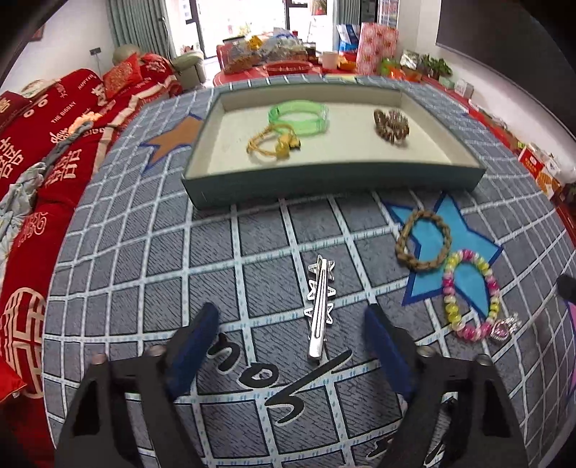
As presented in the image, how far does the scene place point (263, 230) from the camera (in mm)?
159

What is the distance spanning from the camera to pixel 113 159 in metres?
0.248

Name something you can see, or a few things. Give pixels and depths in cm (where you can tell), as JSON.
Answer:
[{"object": "tray", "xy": [324, 184], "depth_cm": 16.4}, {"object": "brown coil", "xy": [391, 124], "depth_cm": 22.7}, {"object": "silver clip", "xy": [319, 306], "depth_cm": 12.6}, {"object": "bead bracelet", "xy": [472, 295]}, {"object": "green bangle", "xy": [299, 115]}, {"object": "yellow cord", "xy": [270, 144]}]

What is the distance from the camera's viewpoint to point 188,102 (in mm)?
334

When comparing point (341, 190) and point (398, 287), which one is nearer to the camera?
point (398, 287)

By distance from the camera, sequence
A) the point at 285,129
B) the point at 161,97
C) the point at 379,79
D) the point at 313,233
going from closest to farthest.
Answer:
the point at 313,233, the point at 285,129, the point at 379,79, the point at 161,97

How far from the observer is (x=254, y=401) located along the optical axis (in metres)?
0.099

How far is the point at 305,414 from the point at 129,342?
0.125m

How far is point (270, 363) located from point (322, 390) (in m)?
0.033

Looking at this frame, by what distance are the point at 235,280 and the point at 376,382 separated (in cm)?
10.7

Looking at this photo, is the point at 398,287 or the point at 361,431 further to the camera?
the point at 398,287

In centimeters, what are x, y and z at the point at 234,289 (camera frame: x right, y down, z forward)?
(-3.6, 2.7, 13.6)

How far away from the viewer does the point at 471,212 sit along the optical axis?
0.541ft

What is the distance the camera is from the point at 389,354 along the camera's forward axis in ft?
0.248

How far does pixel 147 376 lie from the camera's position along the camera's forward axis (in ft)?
0.173

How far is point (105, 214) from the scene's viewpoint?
183 mm

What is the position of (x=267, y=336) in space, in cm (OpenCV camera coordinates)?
(-1.3, 5.2, 12.0)

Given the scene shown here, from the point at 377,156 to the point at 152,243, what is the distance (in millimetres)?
226
